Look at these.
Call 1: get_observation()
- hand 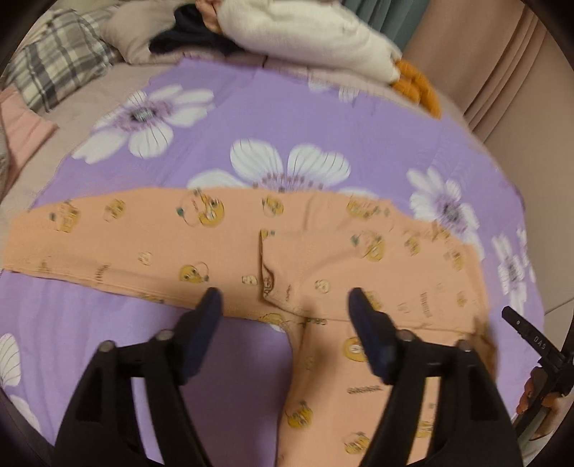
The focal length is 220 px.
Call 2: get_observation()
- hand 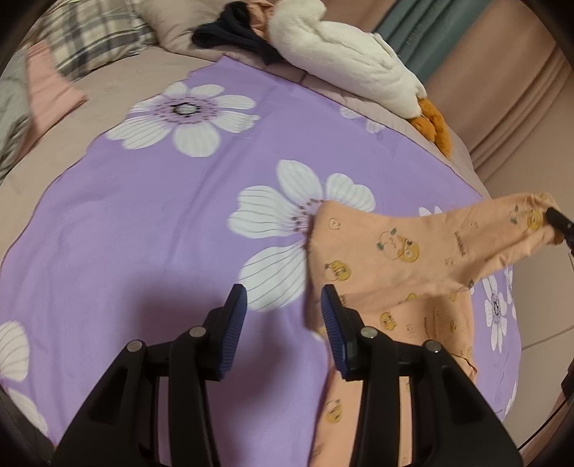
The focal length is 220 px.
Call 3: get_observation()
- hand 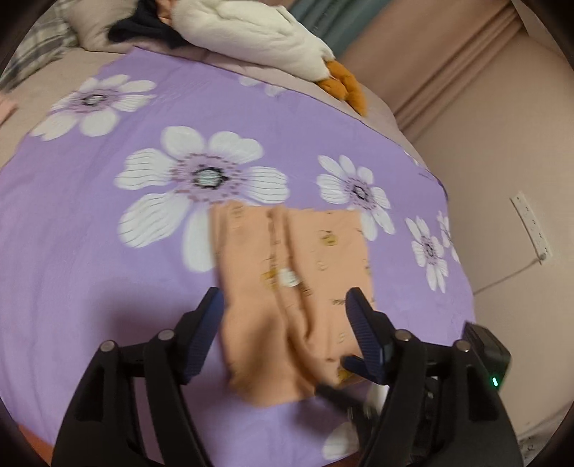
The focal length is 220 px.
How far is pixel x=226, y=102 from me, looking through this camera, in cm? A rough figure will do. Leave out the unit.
40
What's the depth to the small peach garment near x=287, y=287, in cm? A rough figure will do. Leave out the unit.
23
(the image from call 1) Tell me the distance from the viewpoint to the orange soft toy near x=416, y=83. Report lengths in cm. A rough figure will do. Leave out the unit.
51
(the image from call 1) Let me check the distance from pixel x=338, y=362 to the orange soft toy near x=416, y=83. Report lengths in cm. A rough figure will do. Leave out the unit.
81
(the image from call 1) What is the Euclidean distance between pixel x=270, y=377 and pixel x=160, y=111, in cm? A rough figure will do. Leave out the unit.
40
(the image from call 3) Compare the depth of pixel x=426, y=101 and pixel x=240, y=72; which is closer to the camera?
pixel x=240, y=72
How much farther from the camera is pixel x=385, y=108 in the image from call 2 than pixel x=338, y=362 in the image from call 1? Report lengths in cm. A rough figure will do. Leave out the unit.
35
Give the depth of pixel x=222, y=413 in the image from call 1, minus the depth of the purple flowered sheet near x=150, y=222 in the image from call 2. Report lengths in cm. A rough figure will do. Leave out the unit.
-6
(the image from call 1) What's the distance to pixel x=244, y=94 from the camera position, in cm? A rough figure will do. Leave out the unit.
36
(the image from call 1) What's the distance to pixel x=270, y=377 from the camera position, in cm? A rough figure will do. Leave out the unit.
15
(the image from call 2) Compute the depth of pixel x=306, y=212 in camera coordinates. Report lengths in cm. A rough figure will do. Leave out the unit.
27
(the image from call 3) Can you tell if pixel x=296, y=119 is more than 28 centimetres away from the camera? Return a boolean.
True
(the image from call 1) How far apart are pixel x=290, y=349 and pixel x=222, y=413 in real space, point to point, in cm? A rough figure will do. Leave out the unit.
8
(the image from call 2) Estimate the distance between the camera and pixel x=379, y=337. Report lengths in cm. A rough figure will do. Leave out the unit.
7
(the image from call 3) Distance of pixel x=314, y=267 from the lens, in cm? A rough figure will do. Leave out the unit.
26
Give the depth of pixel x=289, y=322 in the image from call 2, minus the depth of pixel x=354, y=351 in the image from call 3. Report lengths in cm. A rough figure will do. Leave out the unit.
-4
